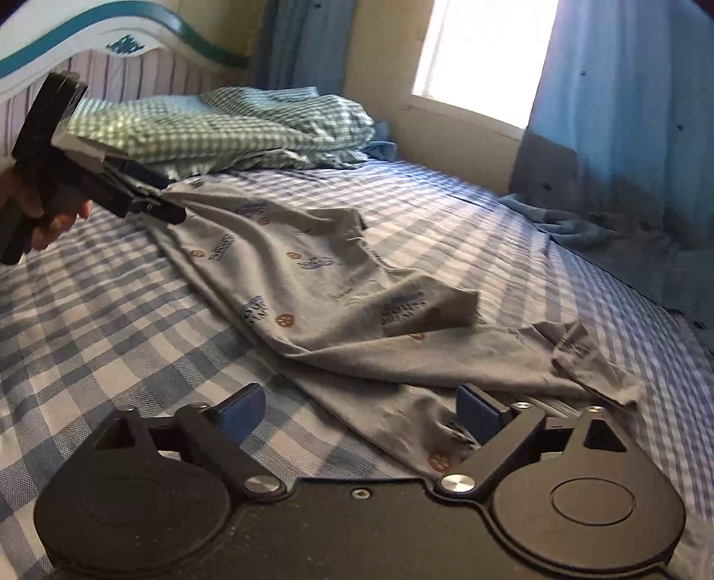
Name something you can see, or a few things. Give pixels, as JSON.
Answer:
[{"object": "headboard", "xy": [112, 49]}]

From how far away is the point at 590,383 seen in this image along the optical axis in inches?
10.45

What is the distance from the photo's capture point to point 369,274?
346 millimetres

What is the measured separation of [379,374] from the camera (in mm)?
230

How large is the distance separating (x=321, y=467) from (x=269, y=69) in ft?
5.200

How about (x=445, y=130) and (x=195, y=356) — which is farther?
(x=445, y=130)

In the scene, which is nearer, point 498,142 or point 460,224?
point 460,224

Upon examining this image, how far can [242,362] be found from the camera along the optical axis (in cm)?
22.7

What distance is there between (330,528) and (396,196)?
0.740 meters

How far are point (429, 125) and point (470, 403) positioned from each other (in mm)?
1302

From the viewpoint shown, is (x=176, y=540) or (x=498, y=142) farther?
(x=498, y=142)

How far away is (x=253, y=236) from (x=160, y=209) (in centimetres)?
14.4

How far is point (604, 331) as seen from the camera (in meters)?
0.400

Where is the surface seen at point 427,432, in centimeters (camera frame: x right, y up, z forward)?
(4.2, -7.9, 19.7)

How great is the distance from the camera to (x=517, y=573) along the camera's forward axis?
33 millimetres

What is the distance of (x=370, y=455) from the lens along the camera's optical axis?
0.185 meters

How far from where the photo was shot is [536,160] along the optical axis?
3.303ft

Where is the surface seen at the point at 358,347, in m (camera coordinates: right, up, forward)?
(-0.002, -0.028, 0.239)
